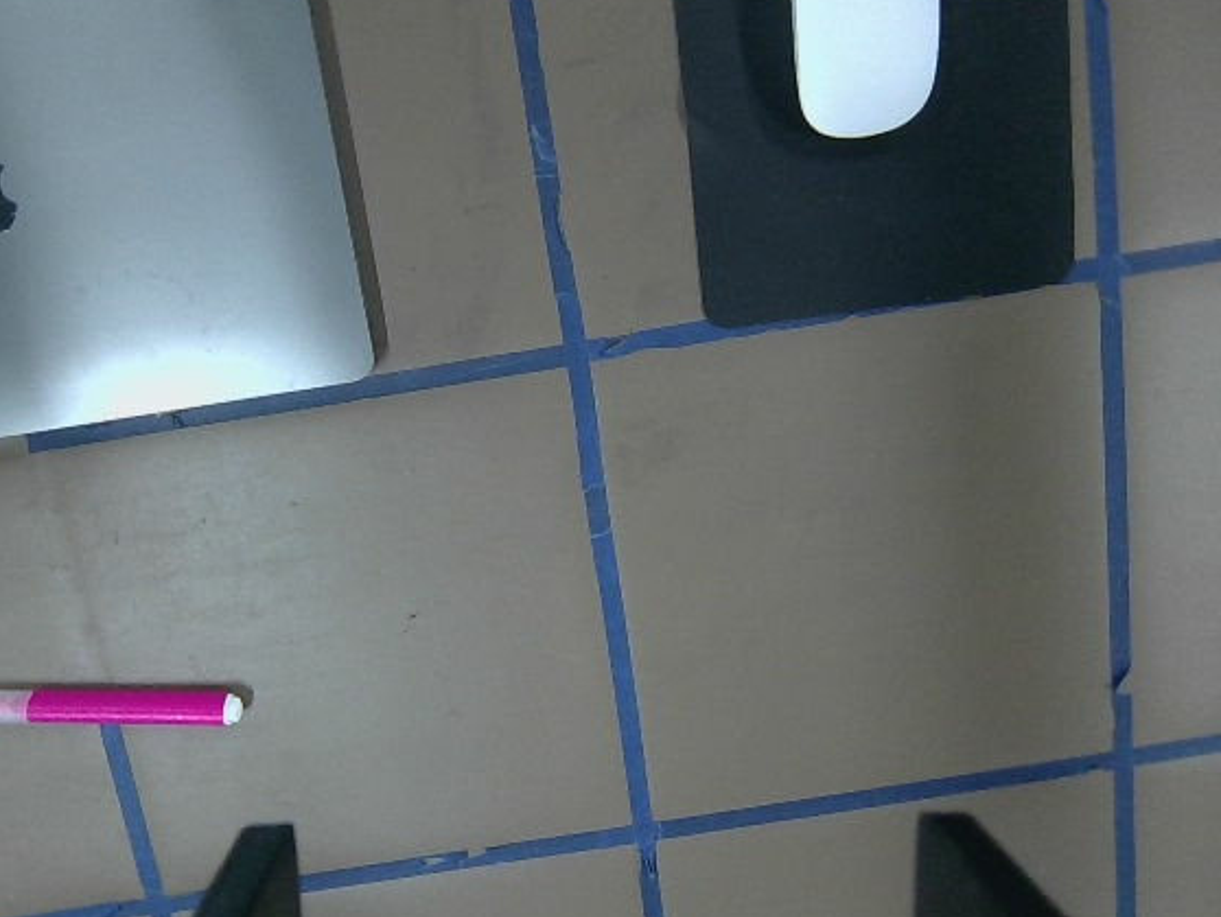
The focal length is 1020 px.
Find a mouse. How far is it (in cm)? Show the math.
Position in the image: (865, 49)
Edge pixels: (795, 44), (937, 44)
Apparent span = 937 − 795 = 142 px
True span ≈ 5.8 cm
Distance from the camera = focal length × true span / apparent span = 1020 × 5.8 / 142 = 41.7 cm
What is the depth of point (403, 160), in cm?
43.3
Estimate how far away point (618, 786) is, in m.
0.50
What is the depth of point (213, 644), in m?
0.48
